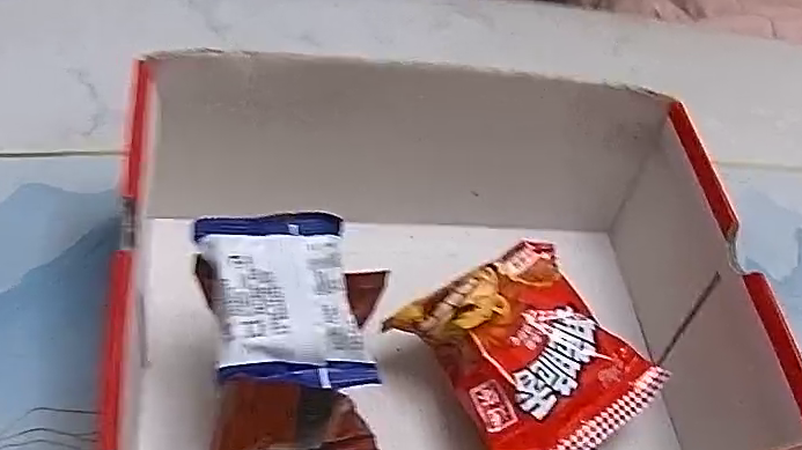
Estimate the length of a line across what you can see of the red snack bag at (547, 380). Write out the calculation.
True size ≈ 10.1 cm
Edges: (464, 276), (598, 445)
Size in the image = √((598 − 464)² + (445 − 276)²) = 216 px
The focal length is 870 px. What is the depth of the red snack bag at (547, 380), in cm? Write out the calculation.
Depth = focal length × true size ÷ size in the image = 870 × 10.1 ÷ 216 = 40.7 cm
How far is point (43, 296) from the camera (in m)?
0.43
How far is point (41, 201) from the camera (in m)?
0.47
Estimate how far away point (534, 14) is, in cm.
68.1
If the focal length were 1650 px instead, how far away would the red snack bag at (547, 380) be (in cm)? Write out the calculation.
Depth = focal length × true size ÷ size in the image = 1650 × 10.1 ÷ 216 = 77.2 cm
